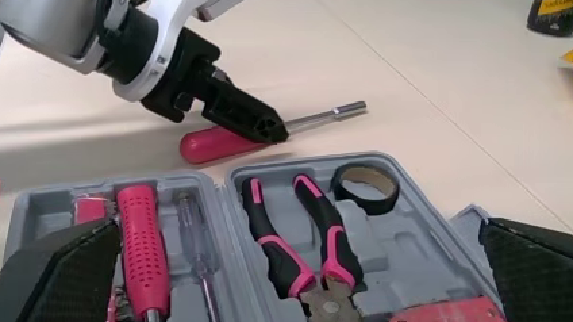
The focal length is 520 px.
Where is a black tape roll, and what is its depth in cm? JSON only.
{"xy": [370, 175], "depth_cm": 35.6}
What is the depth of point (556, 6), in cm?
60.2
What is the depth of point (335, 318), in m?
0.26
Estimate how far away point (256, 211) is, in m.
0.31
